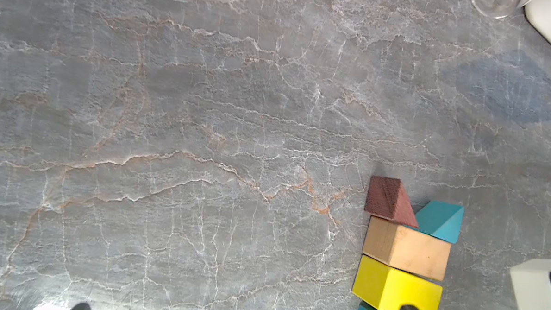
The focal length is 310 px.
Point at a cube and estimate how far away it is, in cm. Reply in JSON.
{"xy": [388, 288], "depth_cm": 22.4}
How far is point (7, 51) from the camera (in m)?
0.164
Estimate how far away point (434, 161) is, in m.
0.280
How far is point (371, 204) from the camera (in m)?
0.247
